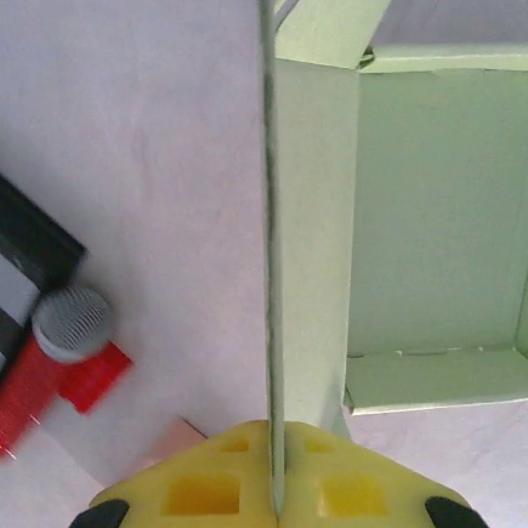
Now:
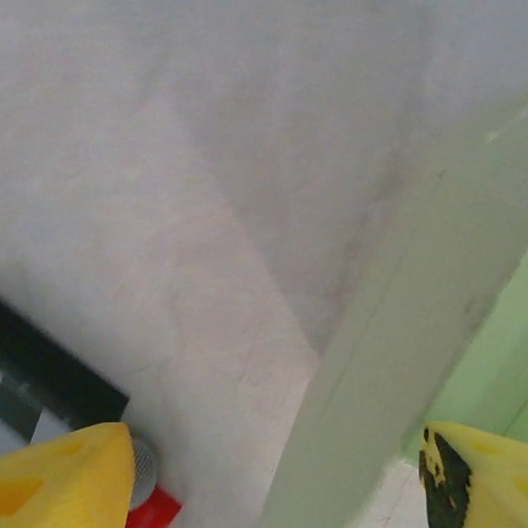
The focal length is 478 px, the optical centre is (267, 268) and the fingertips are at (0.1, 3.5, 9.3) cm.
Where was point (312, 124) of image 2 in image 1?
out of view
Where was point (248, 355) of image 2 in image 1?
[216, 214]
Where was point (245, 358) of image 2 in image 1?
[213, 217]
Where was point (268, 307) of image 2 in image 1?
[243, 164]
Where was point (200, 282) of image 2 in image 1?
[173, 129]
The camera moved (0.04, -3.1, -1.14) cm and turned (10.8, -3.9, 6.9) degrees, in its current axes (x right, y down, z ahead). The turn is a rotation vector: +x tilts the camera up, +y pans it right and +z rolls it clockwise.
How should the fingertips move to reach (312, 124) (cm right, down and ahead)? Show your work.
In image 1: out of view, so can't triangulate
Estimated depth: about 25.7 cm
Right of the camera = (x - centre x) * depth / focal length = (312 - 267) * 25.7 / 478 = 2.4 cm
Down from the camera = (y - centre y) * depth / focal length = (124 - 268) * 25.7 / 478 = -7.7 cm
From the fingertips = (right, down, depth) - fingertips = (2.4, -7.7, 25.7) - (0.1, 3.5, 9.3) = (2.3, -11.2, 16.4) cm
Between the fingers? no
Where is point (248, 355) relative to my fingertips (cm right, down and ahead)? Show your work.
In image 1: (216, 214)
Lens distortion: small
Corrected for the turn = (216, 214) rotated by (-10.8, 3.9, -6.9) degrees = (248, 309)
Shift in y = 309 - 355 = -46 px
Pixels from centre = 309 - 268 = 41 px
Depth = (focal length * move down - pixels from centre * move ahead) / shift = (478 * (-3.1) - 41 * (-1.14)) / (-46) = (-1481.8 - (-46.74)) / (-46) = -1435.06 / (-46) = 31.2 cm
Right of the camera = (x - centre x) * depth / focal length = (248 - 267) * 31.2 / 478 = -1.2 cm
Down from the camera = (y - centre y) * depth / focal length = (355 - 268) * 31.2 / 478 = 5.7 cm
From the fingertips = (right, down, depth) - fingertips = (-1.2, 5.7, 31.2) - (0.1, 3.5, 9.3) = (-1.3, 2.2, 21.9) cm
Between the fingers? no
